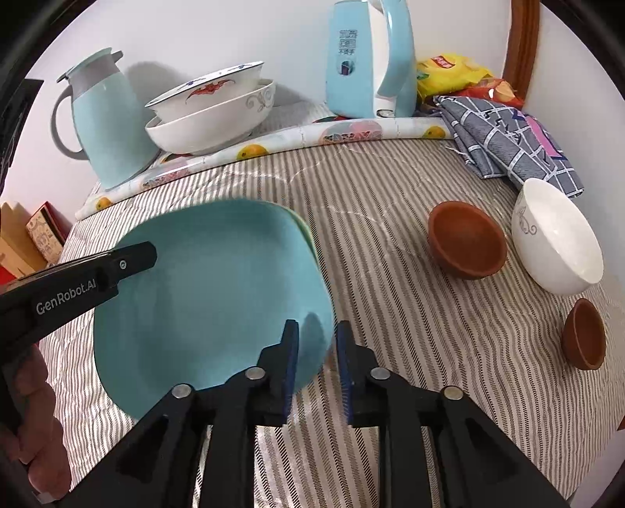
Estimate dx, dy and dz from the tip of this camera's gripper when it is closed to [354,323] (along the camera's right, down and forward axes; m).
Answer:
(0.024, 0.002, 0.032)

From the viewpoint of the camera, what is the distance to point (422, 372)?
0.453 ft

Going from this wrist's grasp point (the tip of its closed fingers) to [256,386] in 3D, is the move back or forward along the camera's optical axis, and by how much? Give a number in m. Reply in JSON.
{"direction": "back", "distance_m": 0.060}

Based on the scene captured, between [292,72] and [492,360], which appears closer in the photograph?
[492,360]

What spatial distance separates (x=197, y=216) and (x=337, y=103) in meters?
0.279

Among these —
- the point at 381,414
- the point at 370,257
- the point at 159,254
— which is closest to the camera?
the point at 381,414

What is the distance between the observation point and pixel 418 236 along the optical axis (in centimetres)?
19.6

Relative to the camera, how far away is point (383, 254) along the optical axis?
18.9cm

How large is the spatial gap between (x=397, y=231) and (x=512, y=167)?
0.584 feet

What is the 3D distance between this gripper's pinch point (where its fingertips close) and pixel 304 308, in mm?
17

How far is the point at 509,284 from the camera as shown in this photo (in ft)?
0.544

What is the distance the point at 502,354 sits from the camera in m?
0.136

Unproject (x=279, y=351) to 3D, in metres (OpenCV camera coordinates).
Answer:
(-0.015, 0.034, 0.091)

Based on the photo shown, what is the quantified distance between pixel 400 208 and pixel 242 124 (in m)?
0.208

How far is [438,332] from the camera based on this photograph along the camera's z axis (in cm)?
15.3

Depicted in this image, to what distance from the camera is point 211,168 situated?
0.268m

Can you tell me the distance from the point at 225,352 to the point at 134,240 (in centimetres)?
10.2

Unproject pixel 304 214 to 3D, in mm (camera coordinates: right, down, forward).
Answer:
(-12, -48, 216)

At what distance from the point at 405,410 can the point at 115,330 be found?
0.558 feet

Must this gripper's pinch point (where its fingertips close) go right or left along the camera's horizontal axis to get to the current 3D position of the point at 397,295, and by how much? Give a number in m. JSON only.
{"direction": "right", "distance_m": 0.058}

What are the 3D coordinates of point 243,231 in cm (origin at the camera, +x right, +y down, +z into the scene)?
(-5.3, -2.5, 16.4)

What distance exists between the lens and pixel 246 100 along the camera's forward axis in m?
0.219

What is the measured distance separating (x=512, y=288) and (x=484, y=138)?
185mm

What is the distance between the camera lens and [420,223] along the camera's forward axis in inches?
8.03

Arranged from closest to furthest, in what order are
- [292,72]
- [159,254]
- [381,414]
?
[381,414] < [159,254] < [292,72]

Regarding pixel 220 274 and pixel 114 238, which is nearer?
pixel 220 274
